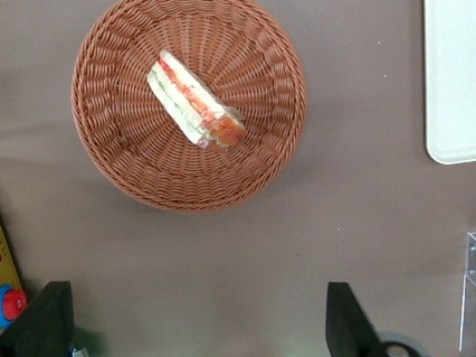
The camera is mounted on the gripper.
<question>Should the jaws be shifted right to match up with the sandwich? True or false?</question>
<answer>false</answer>
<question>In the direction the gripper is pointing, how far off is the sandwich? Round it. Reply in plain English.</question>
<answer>About 34 cm, forward only.</answer>
